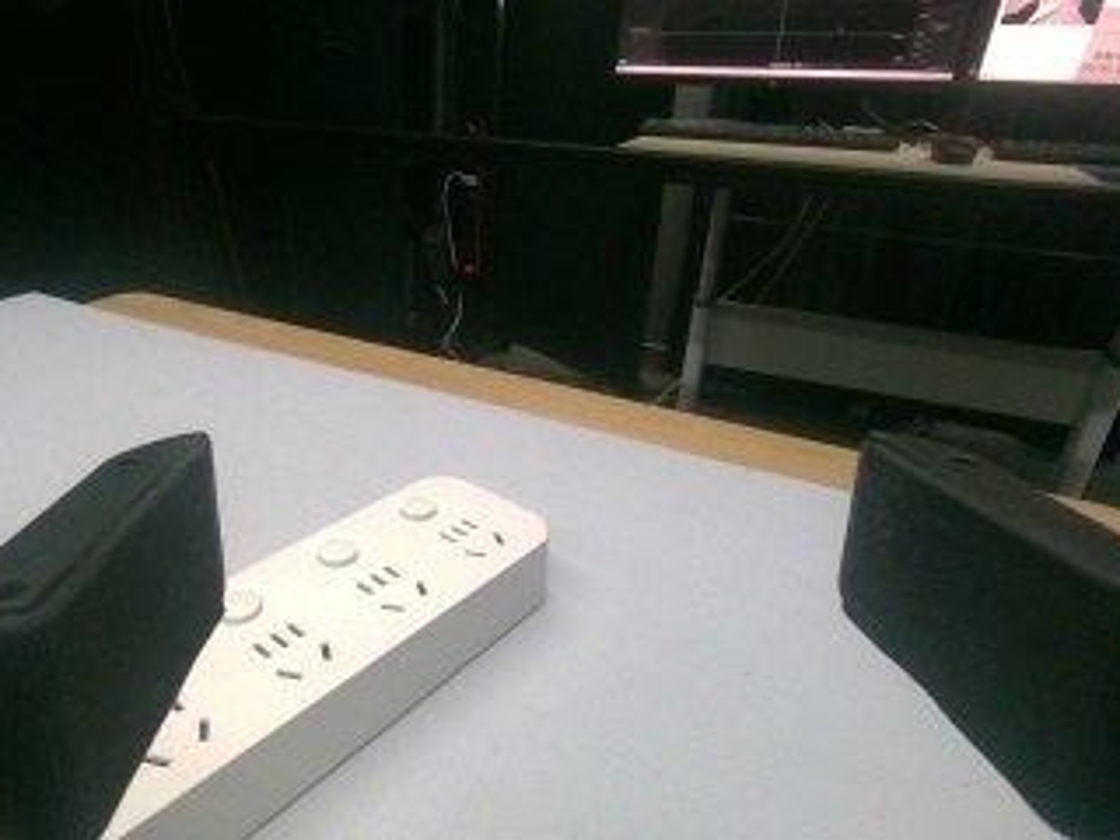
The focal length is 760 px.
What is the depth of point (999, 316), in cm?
174.8
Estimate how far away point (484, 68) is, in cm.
211.9
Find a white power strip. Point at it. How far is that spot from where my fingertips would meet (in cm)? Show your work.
Where the fingertips would meet: at (510, 464), depth ≈ 11.2 cm
White power strip: at (365, 610), depth ≈ 25.5 cm
Ahead = object depth − fingertip depth = 25.5 − 11.2 = 14.3 cm
Right of the fingertips ≈ -3.7 cm
Down from the fingertips ≈ 5.7 cm
Total distance = √(ahead² + right² + down²) = √(14.3² + (-3.7)² + 5.7²) = 15.8 cm
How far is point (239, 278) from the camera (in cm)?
160.6
